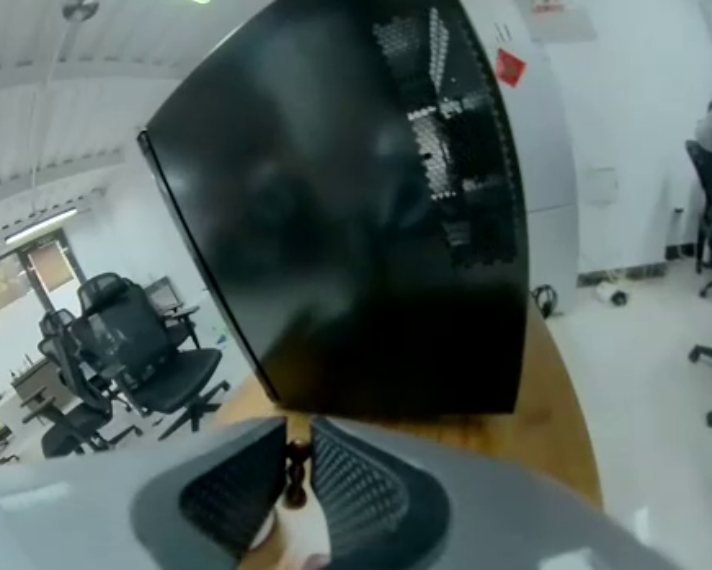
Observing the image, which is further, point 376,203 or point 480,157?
point 376,203

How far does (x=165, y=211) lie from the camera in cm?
255.4

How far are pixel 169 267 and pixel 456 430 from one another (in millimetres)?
4008

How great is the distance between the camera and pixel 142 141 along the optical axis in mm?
218

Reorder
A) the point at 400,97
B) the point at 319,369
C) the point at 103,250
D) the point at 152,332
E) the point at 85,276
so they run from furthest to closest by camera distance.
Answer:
the point at 103,250 > the point at 85,276 > the point at 152,332 > the point at 319,369 > the point at 400,97

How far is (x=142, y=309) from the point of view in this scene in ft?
3.993

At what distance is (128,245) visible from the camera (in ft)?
10.308

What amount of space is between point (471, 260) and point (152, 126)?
1.223ft

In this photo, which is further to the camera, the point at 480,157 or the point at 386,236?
the point at 386,236

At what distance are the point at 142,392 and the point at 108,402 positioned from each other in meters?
0.408

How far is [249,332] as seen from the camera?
1.048 ft

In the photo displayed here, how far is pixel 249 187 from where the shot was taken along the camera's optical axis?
0.714 feet

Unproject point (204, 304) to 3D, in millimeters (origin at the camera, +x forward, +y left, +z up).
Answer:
(2527, 1772, -218)

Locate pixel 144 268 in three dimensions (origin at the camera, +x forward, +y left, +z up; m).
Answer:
(3.249, 3.605, 0.353)

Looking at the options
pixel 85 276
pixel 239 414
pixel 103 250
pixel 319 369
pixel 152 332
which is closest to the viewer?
pixel 319 369

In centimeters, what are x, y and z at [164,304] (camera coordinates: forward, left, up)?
(320.0, 309.4, -28.5)

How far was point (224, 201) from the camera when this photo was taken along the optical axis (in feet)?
0.757

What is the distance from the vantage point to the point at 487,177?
0.563ft

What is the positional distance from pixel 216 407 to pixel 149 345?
610 millimetres

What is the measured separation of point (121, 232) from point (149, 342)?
359.6 cm

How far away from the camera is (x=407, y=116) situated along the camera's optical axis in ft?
0.543

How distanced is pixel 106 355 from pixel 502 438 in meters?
1.772
